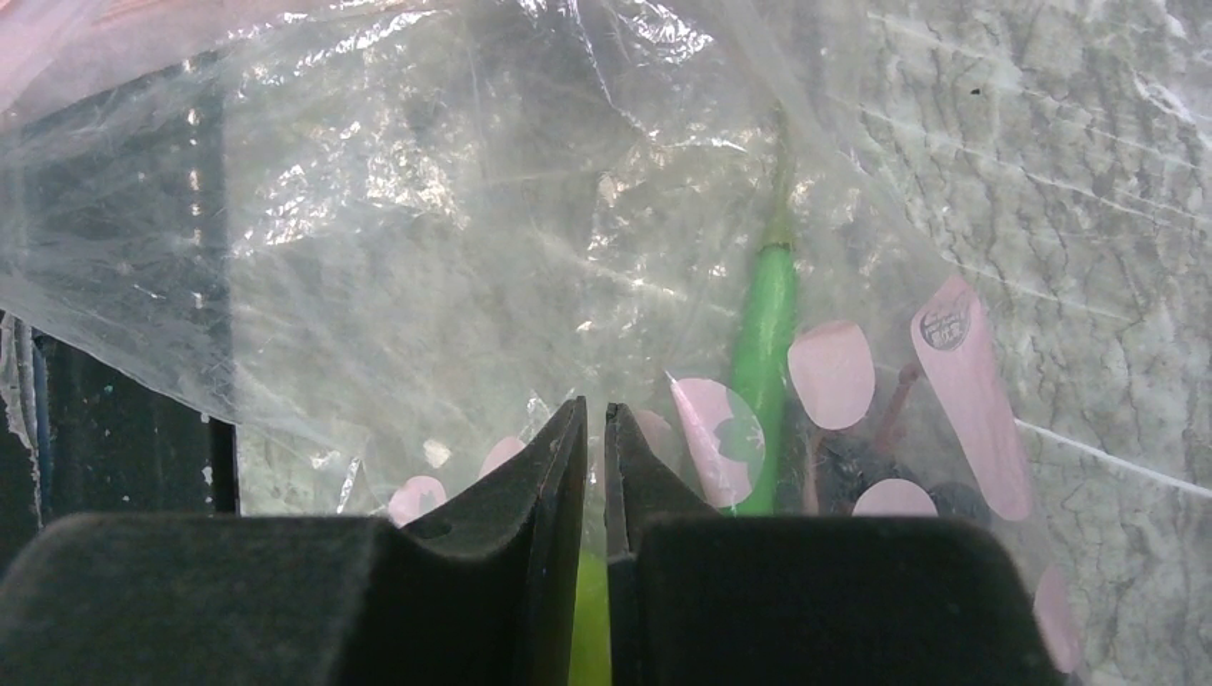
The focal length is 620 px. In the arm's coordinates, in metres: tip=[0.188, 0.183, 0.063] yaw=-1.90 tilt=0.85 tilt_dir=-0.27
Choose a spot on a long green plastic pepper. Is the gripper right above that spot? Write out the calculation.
Long green plastic pepper: pixel (768, 320)
Where the gripper would land: (612, 392)
Error right in the image ≈ 0.051 m
Error up in the image ≈ 0.024 m
Image right, in the arm's axes = (cos(yaw), sin(yaw)) = (cos(-1.90), sin(-1.90)) = (-0.323, -0.946)
Image up, in the arm's axes = (-sin(yaw), cos(yaw)) = (0.946, -0.323)
Move = error right * image right + error up * image up = 0.051 * (-0.323, -0.946) + 0.024 * (0.946, -0.323) = (0.006, -0.056) m
Goal = tip + move = (0.188, 0.183) + (0.006, -0.056) = (0.194, 0.127) m
Distance to move = sqrt(0.006^2 + (-0.056)^2) = 0.056 m
Lined up (within 0.02 m)? 0.056 >= 0.02, so no
